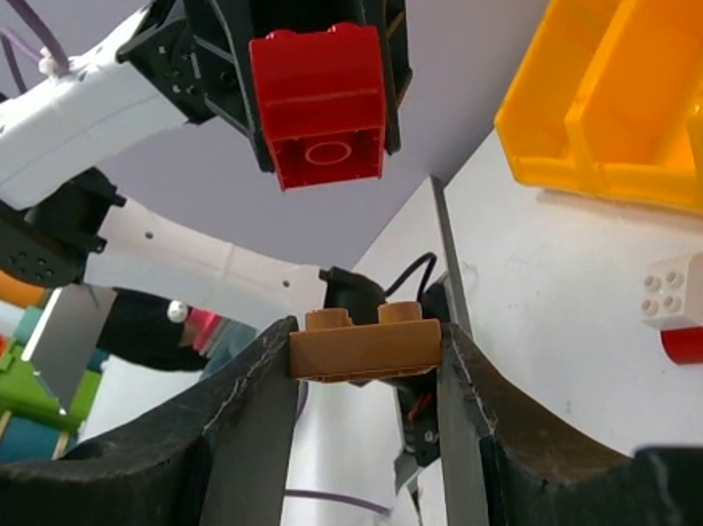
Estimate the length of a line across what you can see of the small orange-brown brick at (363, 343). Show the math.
Real size ≈ 3.0 cm
Edge pixels: (290, 350), (440, 336)
Size in the image = √((440 − 290)² + (350 − 336)²) = 151 px
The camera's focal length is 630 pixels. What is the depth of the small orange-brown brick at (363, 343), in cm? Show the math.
Distance from the camera = focal length × real size / size in the image = 630 × 3.0 / 151 = 12.5 cm
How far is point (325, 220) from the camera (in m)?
0.891
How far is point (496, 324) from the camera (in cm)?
58.9
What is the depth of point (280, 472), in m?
0.118
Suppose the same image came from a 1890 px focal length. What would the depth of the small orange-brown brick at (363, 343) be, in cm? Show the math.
Distance from the camera = focal length × real size / size in the image = 1890 × 3.0 / 151 = 37.5 cm
